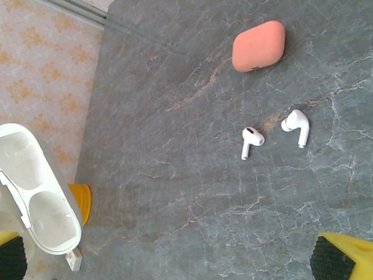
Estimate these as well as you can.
**Question:** The closed coral-red pebble-shaped case at column 259, row 45, left of the hand or right of it?
**Answer:** right

**Question:** By how much should the gripper move forward to bring its tips level with the closed coral-red pebble-shaped case at column 259, row 45? No need to be exact. Spell it out.
**Answer:** twenty-three centimetres

